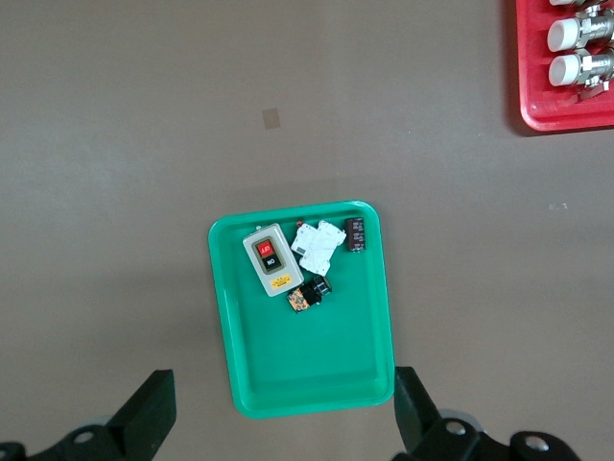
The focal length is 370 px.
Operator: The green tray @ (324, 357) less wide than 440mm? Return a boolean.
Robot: True
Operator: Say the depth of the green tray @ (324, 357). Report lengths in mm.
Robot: It's about 615mm away.
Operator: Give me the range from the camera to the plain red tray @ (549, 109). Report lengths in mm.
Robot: About 562mm.
